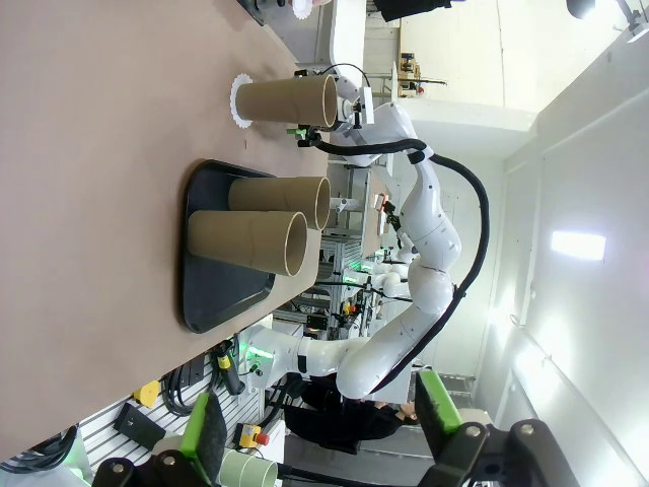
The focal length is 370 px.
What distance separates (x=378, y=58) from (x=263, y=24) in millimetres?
4029

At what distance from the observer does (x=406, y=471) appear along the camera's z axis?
1748 millimetres

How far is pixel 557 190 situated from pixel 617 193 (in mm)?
1055

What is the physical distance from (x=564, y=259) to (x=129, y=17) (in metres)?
3.421

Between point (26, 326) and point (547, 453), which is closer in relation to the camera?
point (547, 453)

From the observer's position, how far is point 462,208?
14.870ft

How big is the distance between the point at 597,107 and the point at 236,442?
334.2 centimetres

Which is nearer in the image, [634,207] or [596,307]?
[634,207]

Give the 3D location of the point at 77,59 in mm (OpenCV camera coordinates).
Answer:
(-225, -180, 260)

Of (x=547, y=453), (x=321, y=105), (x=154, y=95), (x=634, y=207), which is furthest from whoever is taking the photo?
(x=634, y=207)

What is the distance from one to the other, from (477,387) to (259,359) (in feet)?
14.039

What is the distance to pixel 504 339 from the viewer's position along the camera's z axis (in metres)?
3.786

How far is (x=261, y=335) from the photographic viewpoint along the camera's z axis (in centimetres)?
106.9

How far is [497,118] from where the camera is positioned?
3703mm

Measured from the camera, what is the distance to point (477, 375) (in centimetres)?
449.6

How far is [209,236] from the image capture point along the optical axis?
1.563 ft

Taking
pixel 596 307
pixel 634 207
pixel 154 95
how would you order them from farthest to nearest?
pixel 596 307, pixel 634 207, pixel 154 95

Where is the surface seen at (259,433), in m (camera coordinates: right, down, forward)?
(-0.181, 0.563, 1.033)

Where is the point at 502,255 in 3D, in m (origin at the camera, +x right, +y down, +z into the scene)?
(2.398, 0.051, 4.379)

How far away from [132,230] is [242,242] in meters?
0.139

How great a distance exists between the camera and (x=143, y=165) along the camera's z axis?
396 mm

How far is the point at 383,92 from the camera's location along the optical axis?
13.462ft

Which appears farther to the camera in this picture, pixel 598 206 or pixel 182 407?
pixel 598 206
